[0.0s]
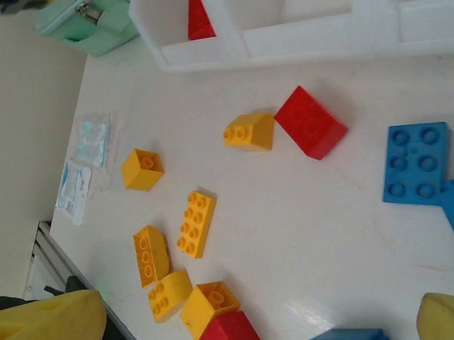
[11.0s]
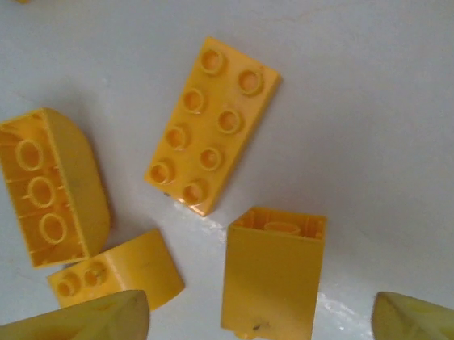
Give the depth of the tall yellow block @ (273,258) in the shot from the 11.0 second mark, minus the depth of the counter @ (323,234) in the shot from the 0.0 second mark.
-13.7cm
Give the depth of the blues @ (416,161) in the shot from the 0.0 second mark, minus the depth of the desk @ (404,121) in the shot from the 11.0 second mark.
6.7cm
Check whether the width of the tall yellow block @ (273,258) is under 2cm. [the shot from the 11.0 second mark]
no
